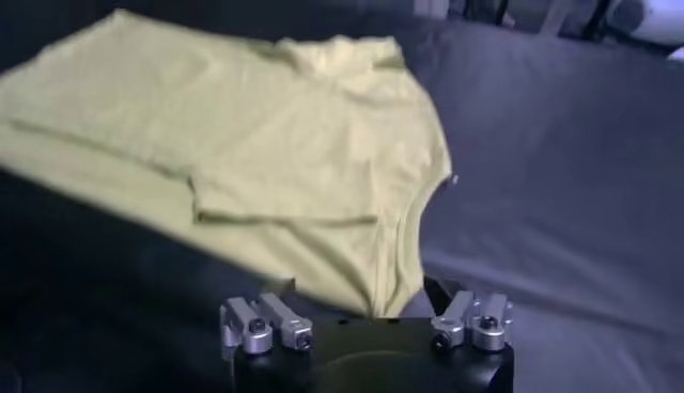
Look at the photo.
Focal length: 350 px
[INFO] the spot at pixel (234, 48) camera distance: 53.5 cm.
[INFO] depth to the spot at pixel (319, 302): 29.2 cm.
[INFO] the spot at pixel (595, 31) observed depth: 202.8 cm.
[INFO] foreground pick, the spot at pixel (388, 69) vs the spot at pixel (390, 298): The spot at pixel (390, 298).
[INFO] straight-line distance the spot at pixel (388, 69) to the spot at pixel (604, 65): 32.5 cm.
